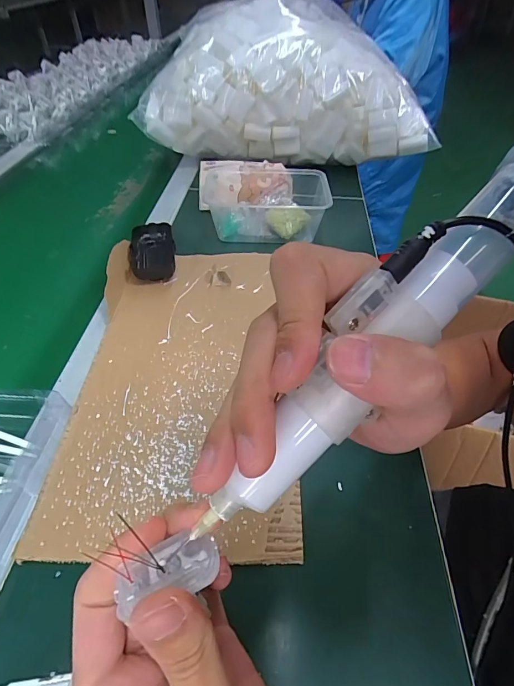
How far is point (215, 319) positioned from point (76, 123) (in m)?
0.78

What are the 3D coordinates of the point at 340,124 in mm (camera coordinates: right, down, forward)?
(137, -359, 646)

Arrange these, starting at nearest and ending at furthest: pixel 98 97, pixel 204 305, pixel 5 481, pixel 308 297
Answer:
pixel 308 297
pixel 5 481
pixel 204 305
pixel 98 97

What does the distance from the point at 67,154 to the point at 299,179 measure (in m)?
0.69

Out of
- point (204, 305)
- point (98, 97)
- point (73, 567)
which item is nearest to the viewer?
point (73, 567)

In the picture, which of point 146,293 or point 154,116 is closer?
point 146,293

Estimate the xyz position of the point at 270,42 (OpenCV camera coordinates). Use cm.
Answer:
(2.0, -45.8, 60.2)

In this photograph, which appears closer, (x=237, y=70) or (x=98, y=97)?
(x=237, y=70)

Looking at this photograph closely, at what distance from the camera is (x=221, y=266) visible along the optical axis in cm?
49.4

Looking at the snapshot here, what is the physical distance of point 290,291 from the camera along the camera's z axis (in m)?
0.13

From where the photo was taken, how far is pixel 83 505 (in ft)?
0.96

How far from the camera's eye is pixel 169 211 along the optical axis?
2.093 ft

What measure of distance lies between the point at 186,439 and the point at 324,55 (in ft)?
1.98

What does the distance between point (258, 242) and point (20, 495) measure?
406mm

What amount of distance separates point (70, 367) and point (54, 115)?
0.84 metres

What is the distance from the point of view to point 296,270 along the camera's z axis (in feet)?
0.42

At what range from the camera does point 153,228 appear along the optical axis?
21.30 inches

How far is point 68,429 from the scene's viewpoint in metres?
0.34

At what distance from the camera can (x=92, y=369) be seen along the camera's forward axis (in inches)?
15.08

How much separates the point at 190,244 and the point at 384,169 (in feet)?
3.00

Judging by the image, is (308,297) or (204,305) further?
(204,305)

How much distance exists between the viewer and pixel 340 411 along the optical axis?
13.3 cm

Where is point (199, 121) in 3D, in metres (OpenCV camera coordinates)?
(-0.096, -0.371, 0.661)
